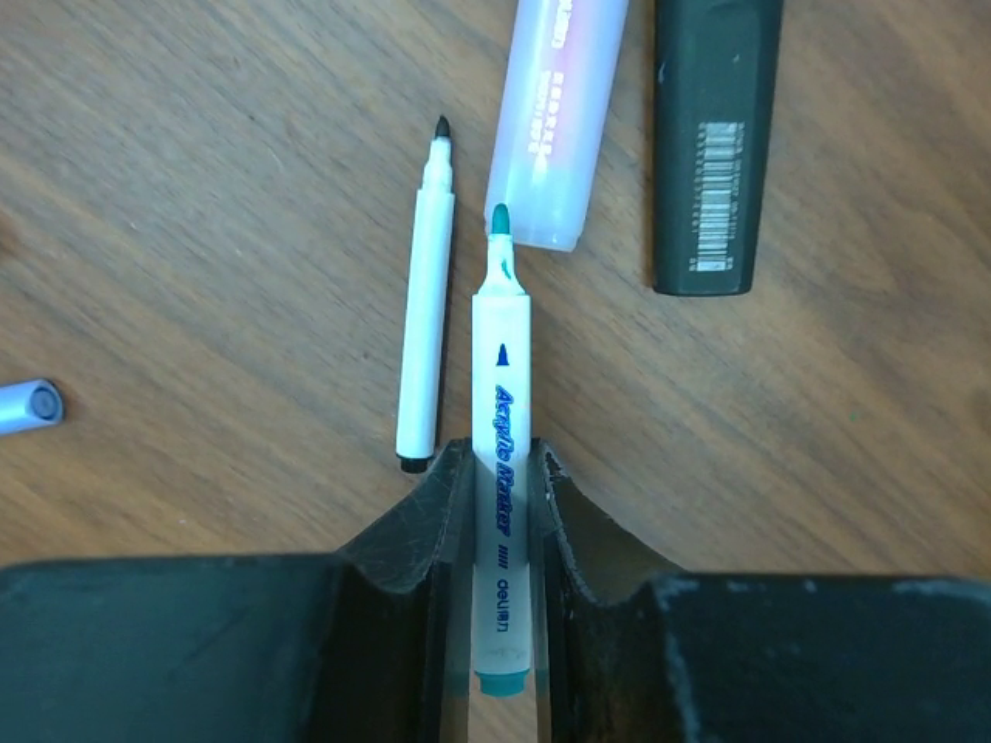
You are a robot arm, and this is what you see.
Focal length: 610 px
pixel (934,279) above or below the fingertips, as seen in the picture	above
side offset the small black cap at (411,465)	left: 24 millimeters
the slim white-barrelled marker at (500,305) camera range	132 millimeters
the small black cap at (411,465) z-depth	159 millimeters
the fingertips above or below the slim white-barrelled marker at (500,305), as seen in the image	below
